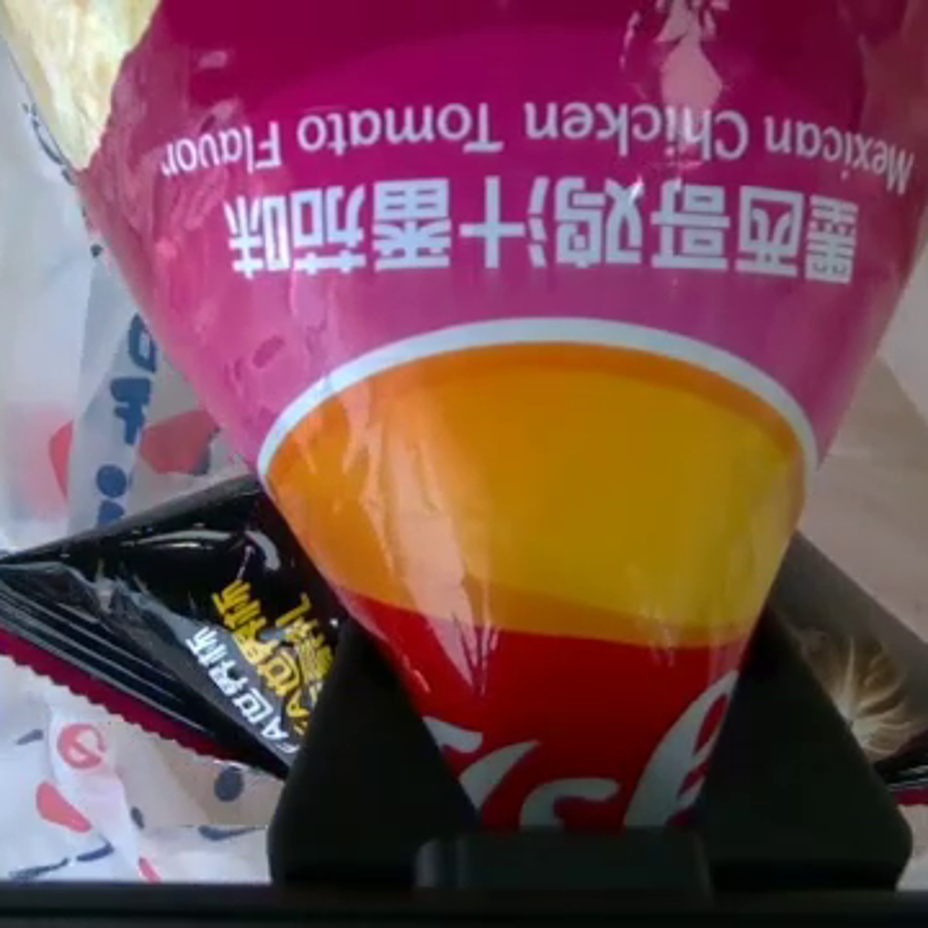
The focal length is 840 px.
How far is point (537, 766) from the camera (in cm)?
6.7
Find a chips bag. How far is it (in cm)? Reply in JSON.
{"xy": [514, 230], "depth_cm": 5.8}
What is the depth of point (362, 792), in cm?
6.7
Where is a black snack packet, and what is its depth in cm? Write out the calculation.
Location: (168, 614)
Edges: (111, 710), (224, 484)
Span in pixels = √((224 − 111)² + (710 − 484)²) = 253 px
Real span ≈ 3.7 cm
Distance from the camera = focal length × real span / span in pixels = 840 × 3.7 / 253 = 12.3 cm
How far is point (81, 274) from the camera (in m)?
0.211
